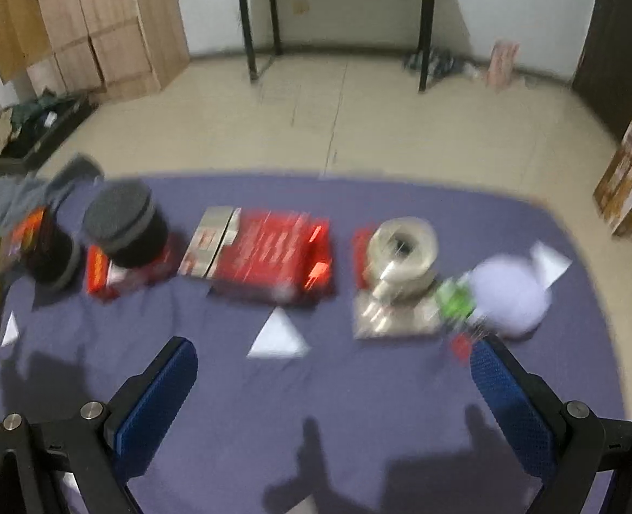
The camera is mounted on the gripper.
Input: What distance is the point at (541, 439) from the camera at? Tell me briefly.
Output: 6.1 cm.
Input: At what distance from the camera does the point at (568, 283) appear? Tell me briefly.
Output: Approximately 26.8 cm.
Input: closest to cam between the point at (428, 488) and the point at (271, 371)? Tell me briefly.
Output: The point at (428, 488), I think.
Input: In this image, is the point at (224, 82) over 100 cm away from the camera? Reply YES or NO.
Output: YES
